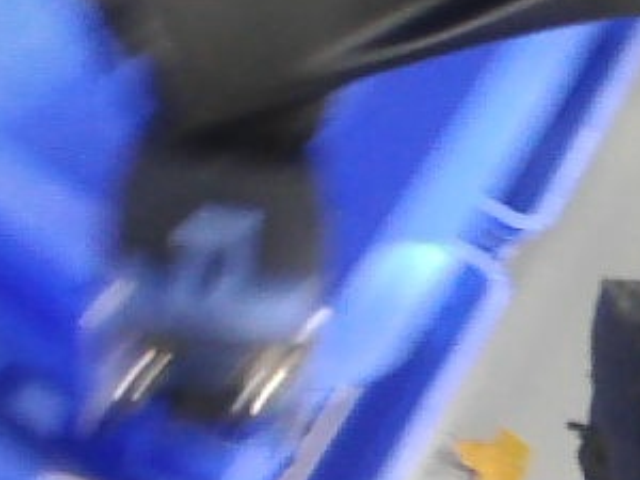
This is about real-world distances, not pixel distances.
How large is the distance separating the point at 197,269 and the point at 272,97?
4.5cm

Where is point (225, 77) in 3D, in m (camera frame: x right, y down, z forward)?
(-0.011, -0.019, 0.122)

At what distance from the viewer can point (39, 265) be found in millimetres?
230

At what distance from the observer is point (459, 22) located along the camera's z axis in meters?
0.117

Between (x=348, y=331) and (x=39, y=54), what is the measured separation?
25.2cm

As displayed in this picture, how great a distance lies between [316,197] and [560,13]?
0.048m

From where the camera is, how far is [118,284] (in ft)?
0.544

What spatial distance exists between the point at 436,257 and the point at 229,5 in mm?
144

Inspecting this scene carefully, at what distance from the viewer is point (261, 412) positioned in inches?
7.03

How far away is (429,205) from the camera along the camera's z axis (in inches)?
9.94

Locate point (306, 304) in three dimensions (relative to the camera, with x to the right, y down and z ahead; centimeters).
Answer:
(-0.2, 1.0, 16.4)

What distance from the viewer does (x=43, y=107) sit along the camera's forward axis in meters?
0.421

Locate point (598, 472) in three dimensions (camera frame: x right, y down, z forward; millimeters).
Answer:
(28, 23, 113)

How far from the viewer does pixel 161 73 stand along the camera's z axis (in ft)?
0.408

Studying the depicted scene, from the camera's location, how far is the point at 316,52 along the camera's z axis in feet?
0.384

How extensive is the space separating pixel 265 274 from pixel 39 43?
0.308 metres

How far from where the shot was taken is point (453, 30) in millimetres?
117
